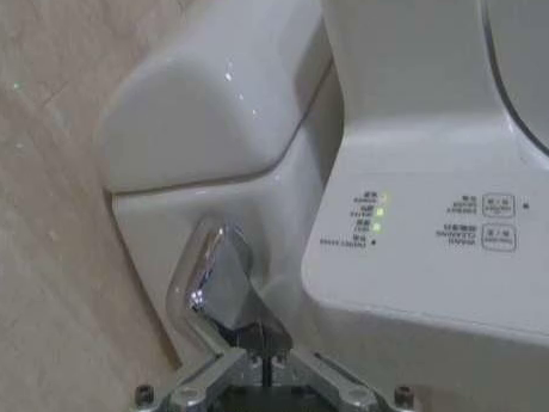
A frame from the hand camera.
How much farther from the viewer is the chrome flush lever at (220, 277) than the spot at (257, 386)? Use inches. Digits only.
4.7
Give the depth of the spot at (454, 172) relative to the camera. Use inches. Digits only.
8.0
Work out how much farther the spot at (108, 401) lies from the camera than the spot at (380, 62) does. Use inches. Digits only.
5.4
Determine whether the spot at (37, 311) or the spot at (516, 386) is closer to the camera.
spot at (516, 386)
